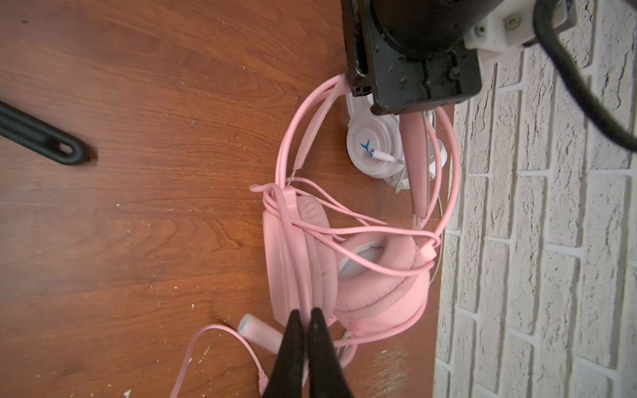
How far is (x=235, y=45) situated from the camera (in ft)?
0.859

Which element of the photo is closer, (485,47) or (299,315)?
(299,315)

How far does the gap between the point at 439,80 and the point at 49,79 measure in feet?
0.966

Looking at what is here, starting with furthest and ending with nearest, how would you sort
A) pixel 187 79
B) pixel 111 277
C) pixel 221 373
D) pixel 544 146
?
1. pixel 544 146
2. pixel 221 373
3. pixel 187 79
4. pixel 111 277

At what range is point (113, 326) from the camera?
212 mm

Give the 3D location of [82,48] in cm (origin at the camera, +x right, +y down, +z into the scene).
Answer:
(-19.3, -11.8, 19.3)

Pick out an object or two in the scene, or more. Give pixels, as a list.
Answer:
- thin pink cable (356, 257)
- all-pink over-ear headset (376, 276)

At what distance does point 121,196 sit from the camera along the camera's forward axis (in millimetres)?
211

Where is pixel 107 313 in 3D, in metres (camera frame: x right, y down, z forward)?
(-0.184, 0.105, 0.209)

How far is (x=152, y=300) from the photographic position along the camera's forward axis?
227 millimetres

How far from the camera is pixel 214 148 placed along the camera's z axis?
0.832 feet

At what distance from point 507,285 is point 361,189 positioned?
1.307 ft

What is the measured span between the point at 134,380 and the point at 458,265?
0.640 metres

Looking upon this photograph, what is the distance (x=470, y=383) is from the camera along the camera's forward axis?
20.29 inches

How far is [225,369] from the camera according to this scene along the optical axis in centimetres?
27.0

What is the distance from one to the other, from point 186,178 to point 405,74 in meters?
0.221

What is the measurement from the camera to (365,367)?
1.329 feet

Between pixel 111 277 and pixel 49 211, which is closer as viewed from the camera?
pixel 49 211
